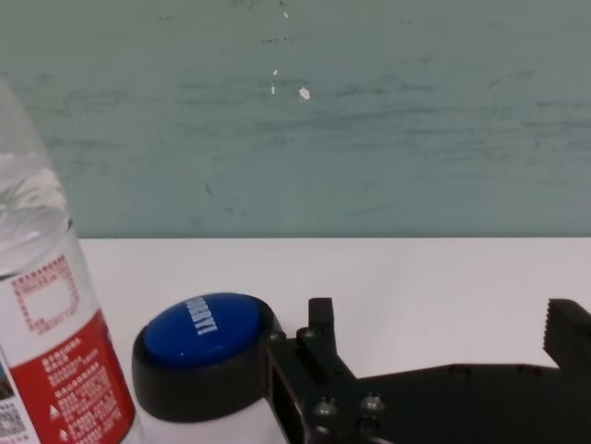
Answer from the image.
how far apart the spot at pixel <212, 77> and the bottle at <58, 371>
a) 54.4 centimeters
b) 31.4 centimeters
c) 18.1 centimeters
b
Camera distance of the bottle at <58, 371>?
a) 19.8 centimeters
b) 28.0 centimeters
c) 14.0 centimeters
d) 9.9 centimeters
a
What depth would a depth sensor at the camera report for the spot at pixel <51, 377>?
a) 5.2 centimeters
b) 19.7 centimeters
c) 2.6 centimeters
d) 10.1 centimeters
b
